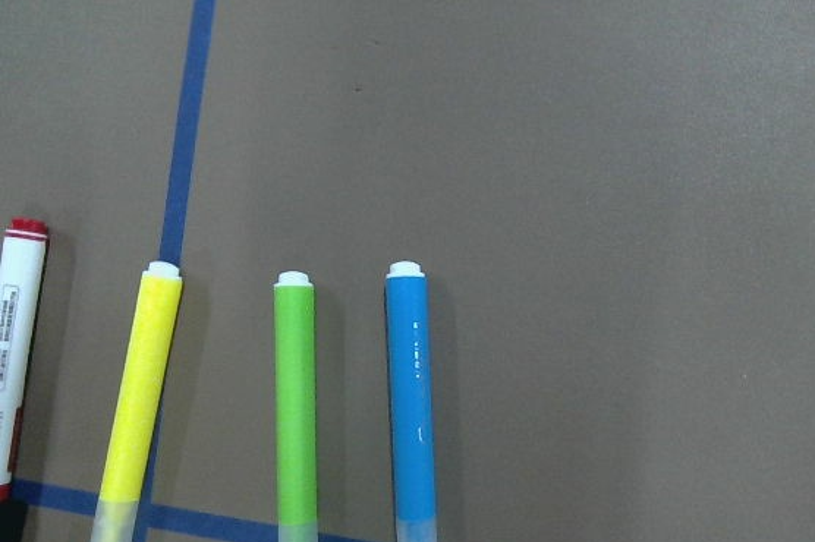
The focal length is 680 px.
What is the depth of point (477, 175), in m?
0.27
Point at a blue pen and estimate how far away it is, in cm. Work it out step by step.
Position in the image: (405, 283)
Opposite edges: (393, 440), (431, 438)
Span in the image = √((431 − 393)² + (440 − 438)²) = 38 px
Real span ≈ 1.4 cm
Distance = focal length × real span ÷ span in the image = 680 × 1.4 ÷ 38 = 25.1 cm
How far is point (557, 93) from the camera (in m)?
0.27
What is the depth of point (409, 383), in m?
0.26
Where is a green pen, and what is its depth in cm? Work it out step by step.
Position in the image: (295, 293)
Opposite edges: (277, 444), (314, 444)
Span in the image = 314 − 277 = 37 px
Real span ≈ 1.4 cm
Distance = focal length × real span ÷ span in the image = 680 × 1.4 ÷ 37 = 25.7 cm
